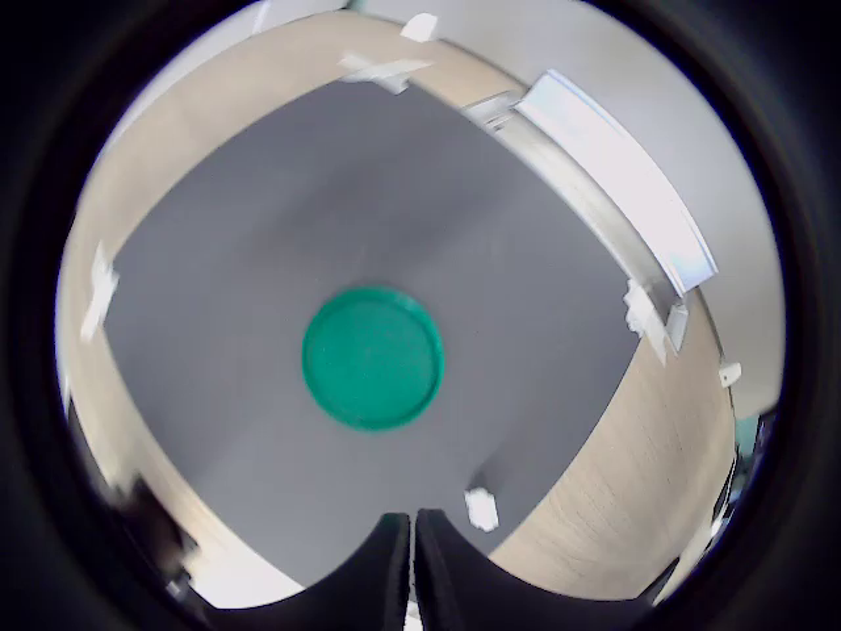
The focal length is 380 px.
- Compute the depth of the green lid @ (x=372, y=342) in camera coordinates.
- The green lid @ (x=372, y=342) sits about 22.2 centimetres away.
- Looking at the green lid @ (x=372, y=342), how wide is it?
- Around 8.5 centimetres across.
